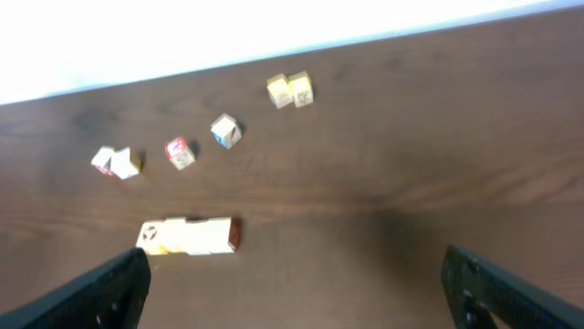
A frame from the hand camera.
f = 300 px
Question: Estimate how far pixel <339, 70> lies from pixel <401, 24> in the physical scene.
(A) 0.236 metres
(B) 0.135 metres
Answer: B

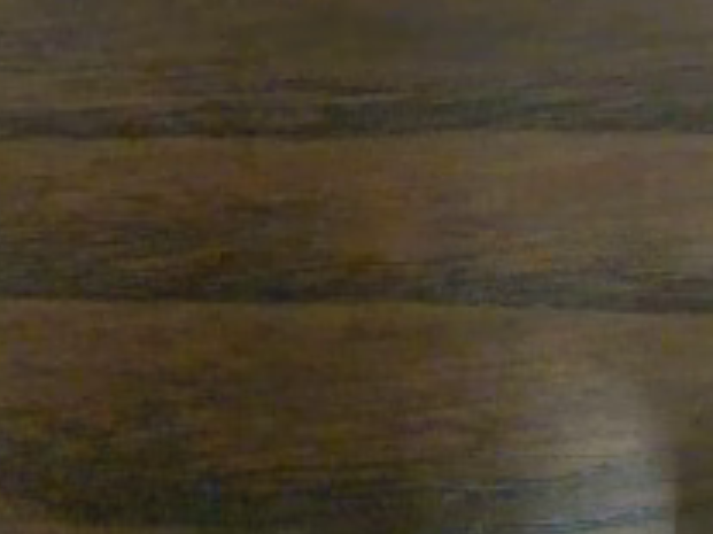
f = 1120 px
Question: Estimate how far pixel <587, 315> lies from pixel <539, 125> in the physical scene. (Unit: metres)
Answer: 0.017 metres

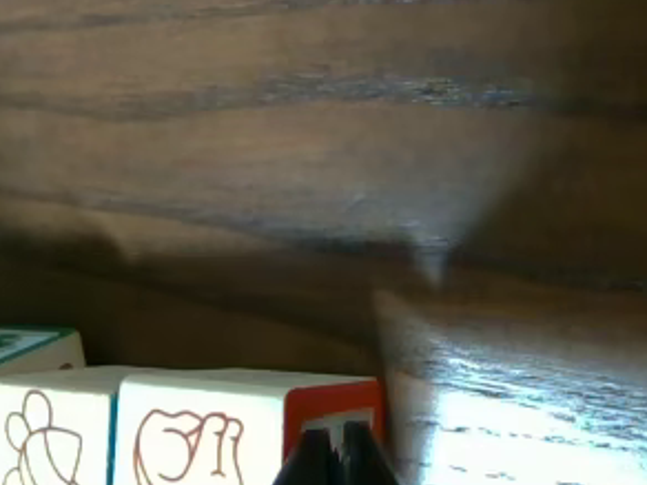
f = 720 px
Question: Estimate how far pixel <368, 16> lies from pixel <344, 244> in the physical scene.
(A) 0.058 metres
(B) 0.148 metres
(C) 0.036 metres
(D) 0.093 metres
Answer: C

